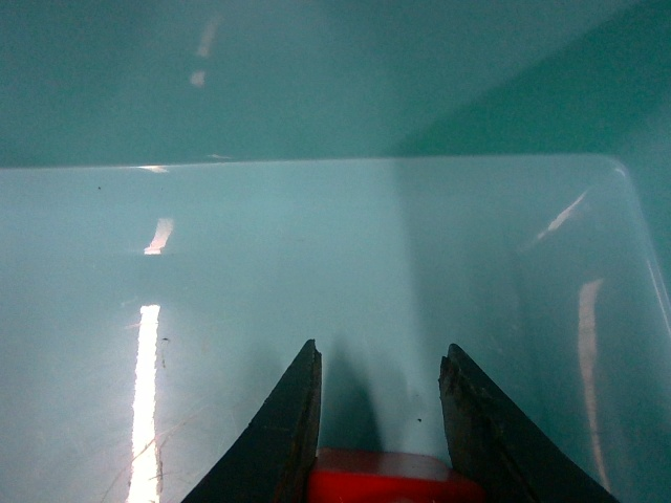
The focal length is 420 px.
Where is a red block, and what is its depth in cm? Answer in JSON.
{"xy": [343, 476], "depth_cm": 7.5}
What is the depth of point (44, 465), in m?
0.105
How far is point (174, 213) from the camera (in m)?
0.128
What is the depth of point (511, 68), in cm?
10.5
